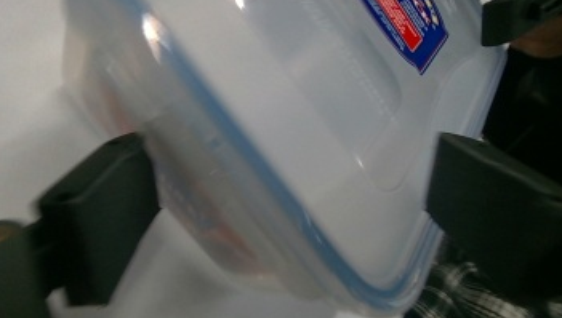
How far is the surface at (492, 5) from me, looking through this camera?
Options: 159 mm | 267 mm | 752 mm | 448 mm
159 mm

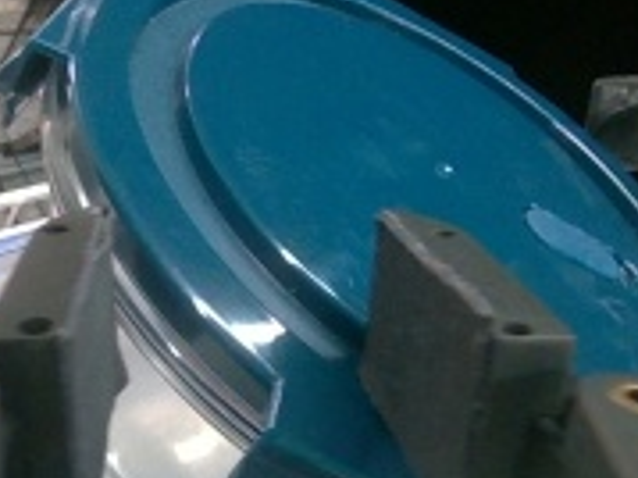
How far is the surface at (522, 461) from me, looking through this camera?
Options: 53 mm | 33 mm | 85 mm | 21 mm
85 mm

